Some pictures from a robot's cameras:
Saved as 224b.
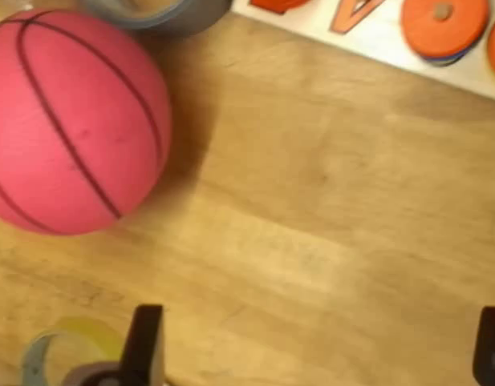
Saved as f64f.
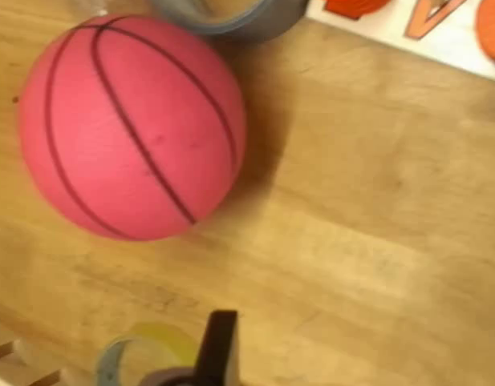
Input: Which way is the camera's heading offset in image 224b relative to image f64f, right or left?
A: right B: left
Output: A
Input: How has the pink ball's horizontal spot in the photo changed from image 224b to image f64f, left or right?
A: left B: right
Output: B
